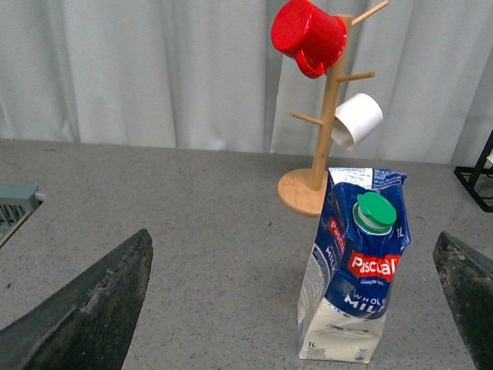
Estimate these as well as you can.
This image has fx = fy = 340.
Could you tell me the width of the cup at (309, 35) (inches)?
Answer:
3.6 in
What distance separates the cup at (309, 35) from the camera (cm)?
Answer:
38.5 cm
